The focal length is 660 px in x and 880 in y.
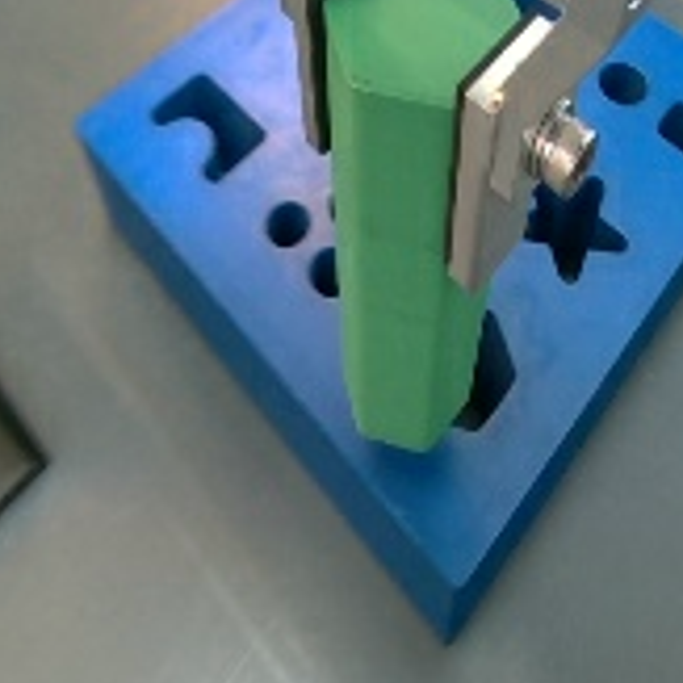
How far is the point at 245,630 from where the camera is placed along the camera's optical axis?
0.25 m

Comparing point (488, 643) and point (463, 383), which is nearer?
point (463, 383)

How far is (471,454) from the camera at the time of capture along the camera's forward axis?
221 mm

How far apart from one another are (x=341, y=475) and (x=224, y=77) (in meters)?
0.16

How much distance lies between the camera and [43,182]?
35.7cm

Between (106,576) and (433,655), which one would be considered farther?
(106,576)

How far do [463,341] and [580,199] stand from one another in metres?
0.14

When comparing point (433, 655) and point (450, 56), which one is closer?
point (450, 56)

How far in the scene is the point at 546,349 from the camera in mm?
237

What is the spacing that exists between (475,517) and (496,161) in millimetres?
121

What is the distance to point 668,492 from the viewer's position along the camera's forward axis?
262mm

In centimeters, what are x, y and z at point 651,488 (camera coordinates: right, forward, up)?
(12.8, 26.3, -4.5)

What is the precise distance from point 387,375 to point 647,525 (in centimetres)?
14.7

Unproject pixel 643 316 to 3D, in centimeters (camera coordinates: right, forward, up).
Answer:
(11.4, 24.0, 0.7)

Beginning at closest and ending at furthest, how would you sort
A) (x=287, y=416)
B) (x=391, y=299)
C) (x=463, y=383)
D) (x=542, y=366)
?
(x=391, y=299), (x=463, y=383), (x=542, y=366), (x=287, y=416)

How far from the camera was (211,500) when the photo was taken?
27.3cm

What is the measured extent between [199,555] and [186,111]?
6.20 inches

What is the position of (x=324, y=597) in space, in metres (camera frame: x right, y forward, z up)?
(-0.006, 0.253, -0.073)

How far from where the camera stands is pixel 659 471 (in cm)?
26.6

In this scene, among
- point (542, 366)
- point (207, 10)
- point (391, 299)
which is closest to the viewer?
point (391, 299)

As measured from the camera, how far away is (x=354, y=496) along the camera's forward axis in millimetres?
239

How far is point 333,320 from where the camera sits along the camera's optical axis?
0.25 m
